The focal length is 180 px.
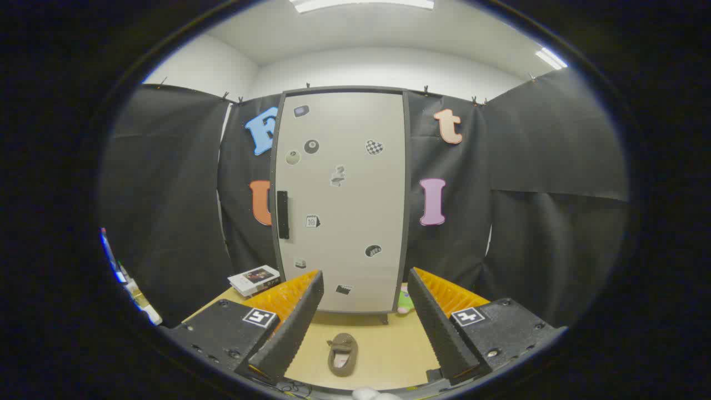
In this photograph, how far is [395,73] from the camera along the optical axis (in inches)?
44.29

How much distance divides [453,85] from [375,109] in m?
1.372

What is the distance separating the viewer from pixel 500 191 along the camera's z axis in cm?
84.8

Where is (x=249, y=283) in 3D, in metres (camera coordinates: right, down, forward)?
(-0.532, 0.419, 0.681)

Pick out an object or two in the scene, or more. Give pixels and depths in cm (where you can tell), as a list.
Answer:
- shoe (343, 354)
- black handle (283, 214): 47.4 cm
- cabinet (341, 200): 48.0 cm
- tabletop (389, 356)

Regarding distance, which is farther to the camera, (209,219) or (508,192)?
(209,219)

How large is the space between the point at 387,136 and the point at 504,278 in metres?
1.105

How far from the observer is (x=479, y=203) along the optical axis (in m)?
1.040

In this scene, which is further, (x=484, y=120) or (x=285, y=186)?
(x=484, y=120)

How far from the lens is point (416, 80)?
1123 millimetres

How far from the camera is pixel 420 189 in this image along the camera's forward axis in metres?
1.156

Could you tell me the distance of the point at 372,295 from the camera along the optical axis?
20.46 inches

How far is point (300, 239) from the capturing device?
491mm

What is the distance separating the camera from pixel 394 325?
1.828 feet

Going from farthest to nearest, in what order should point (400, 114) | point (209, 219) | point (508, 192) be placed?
point (209, 219), point (508, 192), point (400, 114)

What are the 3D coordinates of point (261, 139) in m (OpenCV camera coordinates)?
(-0.694, -0.548, 1.061)

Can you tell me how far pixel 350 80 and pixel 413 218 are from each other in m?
1.355

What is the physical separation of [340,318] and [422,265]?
82.6 cm
